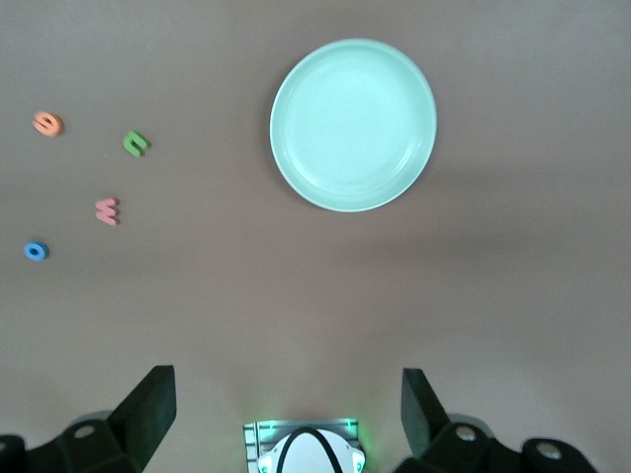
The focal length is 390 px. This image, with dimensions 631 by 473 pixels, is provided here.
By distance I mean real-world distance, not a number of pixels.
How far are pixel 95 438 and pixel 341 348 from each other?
52.5cm

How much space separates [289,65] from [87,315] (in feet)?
1.484

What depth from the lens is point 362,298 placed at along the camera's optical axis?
1.878 feet

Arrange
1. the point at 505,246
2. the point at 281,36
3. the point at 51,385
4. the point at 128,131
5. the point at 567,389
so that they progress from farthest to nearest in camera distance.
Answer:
the point at 567,389
the point at 51,385
the point at 505,246
the point at 128,131
the point at 281,36

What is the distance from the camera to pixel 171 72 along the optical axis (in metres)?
0.449

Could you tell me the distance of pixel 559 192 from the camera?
0.524m

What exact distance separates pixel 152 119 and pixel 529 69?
461 mm

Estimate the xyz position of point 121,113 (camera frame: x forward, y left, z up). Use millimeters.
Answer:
(463, 233, 148)

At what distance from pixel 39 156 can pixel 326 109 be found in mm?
360

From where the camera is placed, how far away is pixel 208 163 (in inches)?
19.30

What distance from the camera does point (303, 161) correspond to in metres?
0.485

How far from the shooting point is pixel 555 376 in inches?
25.35

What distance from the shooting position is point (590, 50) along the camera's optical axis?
460 millimetres

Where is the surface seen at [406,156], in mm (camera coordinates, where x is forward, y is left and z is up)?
(487, -115, 101)

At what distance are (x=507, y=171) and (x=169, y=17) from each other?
0.454m

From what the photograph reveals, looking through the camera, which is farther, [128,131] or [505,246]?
[505,246]

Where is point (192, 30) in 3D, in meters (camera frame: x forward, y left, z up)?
(0.434, 0.139, 0.233)

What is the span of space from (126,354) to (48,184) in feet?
0.895

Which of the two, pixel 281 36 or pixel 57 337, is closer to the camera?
pixel 281 36

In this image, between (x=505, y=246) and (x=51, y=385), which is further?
(x=51, y=385)

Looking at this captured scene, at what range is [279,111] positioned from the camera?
45.4cm

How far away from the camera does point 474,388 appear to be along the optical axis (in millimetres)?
646

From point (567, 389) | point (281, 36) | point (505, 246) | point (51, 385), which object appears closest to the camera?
point (281, 36)
